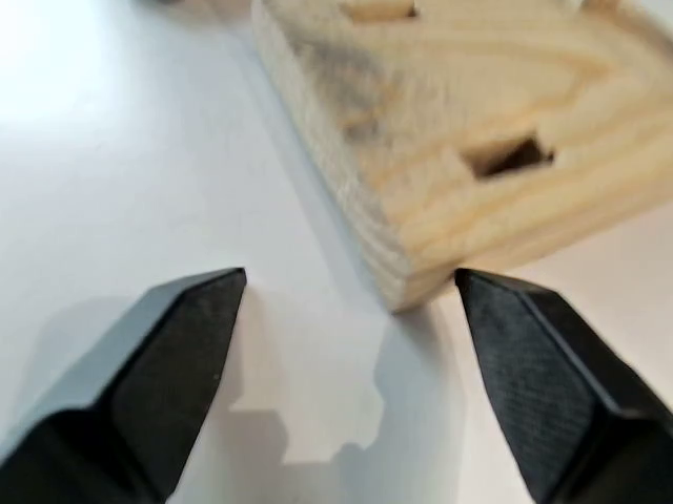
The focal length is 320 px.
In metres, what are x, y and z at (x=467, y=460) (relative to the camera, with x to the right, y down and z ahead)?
(0.037, 0.057, 0.094)

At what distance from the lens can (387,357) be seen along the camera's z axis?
0.340ft

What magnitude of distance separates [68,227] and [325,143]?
9.2 centimetres

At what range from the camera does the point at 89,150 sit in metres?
0.123

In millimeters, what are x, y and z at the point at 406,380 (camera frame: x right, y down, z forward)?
(21, 36, 101)

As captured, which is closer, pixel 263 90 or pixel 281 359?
pixel 281 359

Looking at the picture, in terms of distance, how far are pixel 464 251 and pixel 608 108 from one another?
0.088 metres

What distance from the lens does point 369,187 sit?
0.089 metres

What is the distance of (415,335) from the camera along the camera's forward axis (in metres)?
0.108

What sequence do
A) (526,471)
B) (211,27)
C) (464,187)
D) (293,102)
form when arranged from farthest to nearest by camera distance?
(211,27) > (293,102) > (464,187) > (526,471)

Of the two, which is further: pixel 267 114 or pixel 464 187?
pixel 267 114

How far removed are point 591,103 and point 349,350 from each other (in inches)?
4.86

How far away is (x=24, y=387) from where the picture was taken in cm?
8.6

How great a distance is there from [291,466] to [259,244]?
7.0 centimetres

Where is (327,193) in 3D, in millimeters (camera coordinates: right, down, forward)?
(-5, -30, 130)

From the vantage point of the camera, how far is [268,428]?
90 mm

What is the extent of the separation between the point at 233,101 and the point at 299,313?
0.105m

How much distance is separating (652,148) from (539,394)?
10.5 cm

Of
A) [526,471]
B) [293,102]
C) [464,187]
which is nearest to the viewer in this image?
[526,471]

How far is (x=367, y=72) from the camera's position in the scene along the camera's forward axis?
0.112 metres

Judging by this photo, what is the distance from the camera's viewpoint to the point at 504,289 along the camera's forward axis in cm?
7.3

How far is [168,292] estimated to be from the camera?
7.0 cm

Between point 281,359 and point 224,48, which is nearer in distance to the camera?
point 281,359
